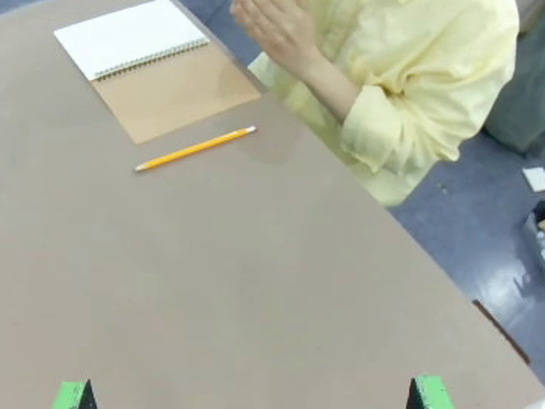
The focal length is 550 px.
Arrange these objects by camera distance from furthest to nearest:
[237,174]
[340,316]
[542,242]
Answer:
[542,242] > [237,174] > [340,316]

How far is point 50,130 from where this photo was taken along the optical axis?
0.679m

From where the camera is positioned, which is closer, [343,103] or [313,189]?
[313,189]

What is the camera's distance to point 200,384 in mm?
526

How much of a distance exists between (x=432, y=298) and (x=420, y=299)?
0.018m

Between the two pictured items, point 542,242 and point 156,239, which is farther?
point 542,242

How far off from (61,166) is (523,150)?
214.4cm

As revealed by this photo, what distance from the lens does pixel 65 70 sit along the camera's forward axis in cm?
75.2

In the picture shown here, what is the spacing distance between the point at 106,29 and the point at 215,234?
0.416 m

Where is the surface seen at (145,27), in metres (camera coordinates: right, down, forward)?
(-0.201, -0.285, 0.839)

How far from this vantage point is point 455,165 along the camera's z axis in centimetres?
215.8

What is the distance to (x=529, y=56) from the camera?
1.920 metres

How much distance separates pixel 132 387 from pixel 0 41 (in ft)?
1.918

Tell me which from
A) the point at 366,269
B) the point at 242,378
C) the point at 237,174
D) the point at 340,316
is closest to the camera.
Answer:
the point at 242,378

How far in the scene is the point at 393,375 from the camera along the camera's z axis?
57.3cm

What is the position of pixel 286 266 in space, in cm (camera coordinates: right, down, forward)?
(1.6, 7.1, 62.9)

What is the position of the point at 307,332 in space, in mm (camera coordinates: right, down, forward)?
(38, 138, 584)

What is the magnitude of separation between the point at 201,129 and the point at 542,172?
201.4 cm

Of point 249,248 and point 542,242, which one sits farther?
point 542,242

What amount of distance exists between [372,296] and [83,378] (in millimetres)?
334

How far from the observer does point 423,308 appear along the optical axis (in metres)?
0.633

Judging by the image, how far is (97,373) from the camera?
0.509m

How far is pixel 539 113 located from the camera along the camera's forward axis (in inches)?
82.19
